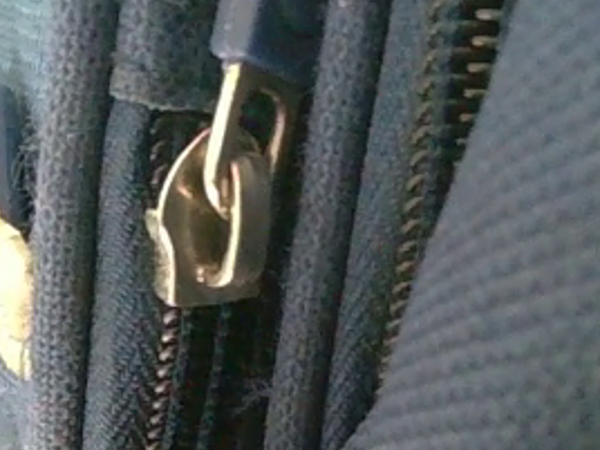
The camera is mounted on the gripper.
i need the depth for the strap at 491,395 5.0 cm from the camera.
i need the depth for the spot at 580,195 4.7 cm from the camera.
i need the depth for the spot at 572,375 4.7 cm from the camera.
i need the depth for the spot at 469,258 5.3 cm from the camera.
